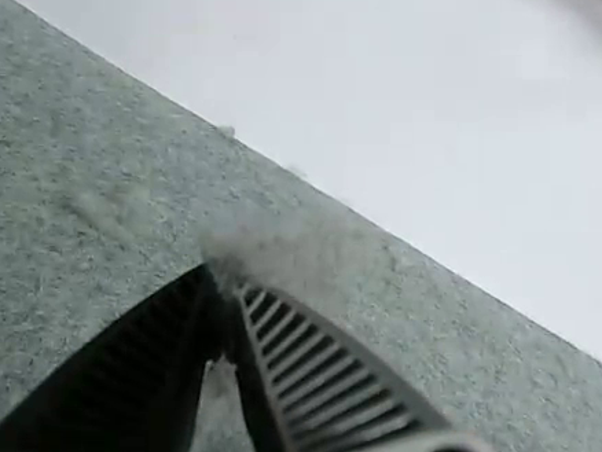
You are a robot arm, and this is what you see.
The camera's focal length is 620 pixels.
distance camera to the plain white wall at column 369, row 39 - 413 millimetres.
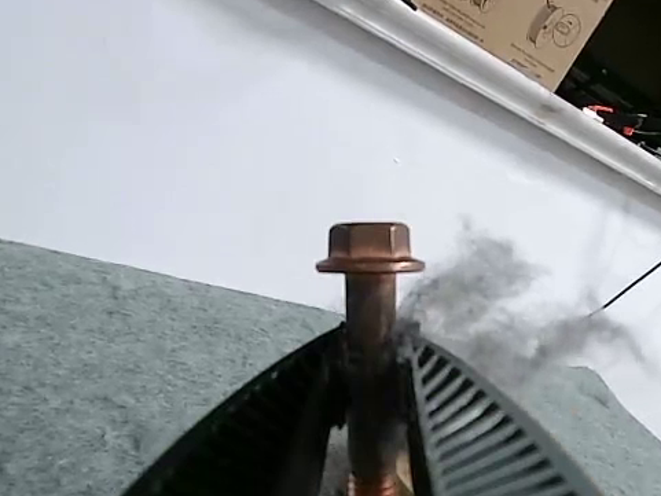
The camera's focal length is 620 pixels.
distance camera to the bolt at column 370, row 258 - 108 millimetres.
